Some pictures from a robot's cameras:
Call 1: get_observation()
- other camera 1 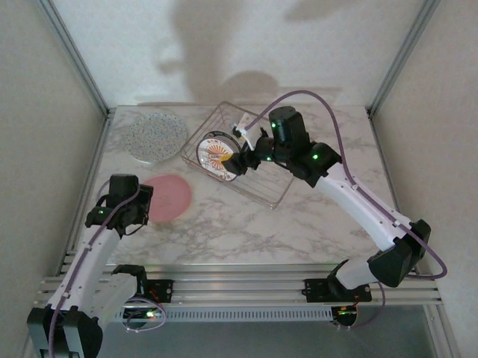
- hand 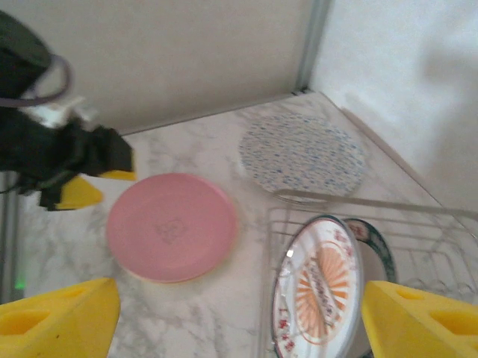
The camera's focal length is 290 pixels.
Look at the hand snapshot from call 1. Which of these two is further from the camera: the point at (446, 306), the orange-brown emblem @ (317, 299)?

orange-brown emblem @ (317, 299)

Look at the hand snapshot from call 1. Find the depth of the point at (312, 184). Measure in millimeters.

549

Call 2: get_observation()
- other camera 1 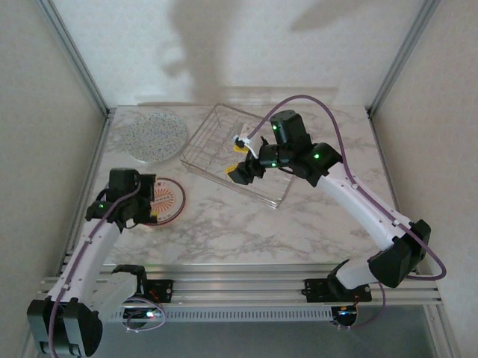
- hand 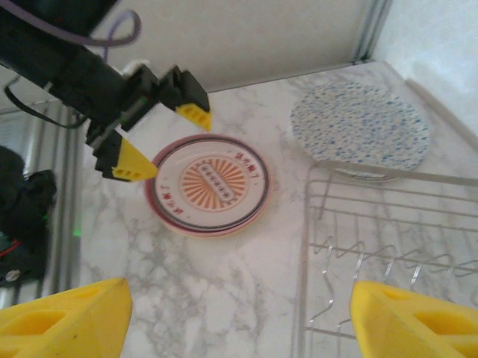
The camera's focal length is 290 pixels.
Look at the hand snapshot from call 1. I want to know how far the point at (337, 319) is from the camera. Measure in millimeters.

287

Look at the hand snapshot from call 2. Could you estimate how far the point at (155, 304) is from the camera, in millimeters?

386

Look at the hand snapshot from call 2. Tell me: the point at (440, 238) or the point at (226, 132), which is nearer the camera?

point at (440, 238)

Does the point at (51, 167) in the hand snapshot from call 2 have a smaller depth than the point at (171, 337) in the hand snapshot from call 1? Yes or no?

no

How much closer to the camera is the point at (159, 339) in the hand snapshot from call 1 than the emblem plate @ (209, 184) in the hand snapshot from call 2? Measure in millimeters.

96

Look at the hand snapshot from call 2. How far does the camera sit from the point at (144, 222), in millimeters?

459

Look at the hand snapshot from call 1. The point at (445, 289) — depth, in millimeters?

445

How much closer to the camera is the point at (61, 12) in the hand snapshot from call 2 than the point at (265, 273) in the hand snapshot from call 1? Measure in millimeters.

223

